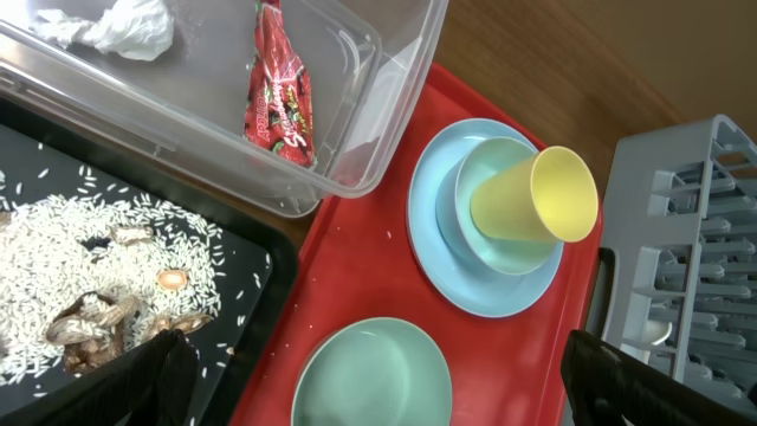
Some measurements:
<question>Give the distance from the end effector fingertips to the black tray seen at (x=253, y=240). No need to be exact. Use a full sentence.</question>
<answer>The separation between the fingertips and the black tray seen at (x=253, y=240) measures 21 cm.</answer>
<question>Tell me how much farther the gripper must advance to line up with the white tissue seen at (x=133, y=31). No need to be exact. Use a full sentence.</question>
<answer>In the pointing direction, the distance still to close between the jaws and the white tissue seen at (x=133, y=31) is 20 cm.</answer>
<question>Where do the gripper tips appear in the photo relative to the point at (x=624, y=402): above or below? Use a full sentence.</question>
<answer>In the photo, the gripper tips are above the point at (x=624, y=402).</answer>
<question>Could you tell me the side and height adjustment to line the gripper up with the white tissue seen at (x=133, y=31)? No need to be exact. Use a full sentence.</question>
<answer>To aim the arm at the white tissue seen at (x=133, y=31), jog it 16 cm to the left and 7 cm up.</answer>
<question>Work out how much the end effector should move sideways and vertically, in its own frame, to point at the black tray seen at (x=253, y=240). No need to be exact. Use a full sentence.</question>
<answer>The sideways and vertical offset from the gripper's axis to the black tray seen at (x=253, y=240) is 9 cm to the left and 7 cm down.</answer>
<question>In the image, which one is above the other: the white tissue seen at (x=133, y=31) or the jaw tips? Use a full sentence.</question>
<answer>The white tissue seen at (x=133, y=31) appears above the jaw tips in the image.</answer>
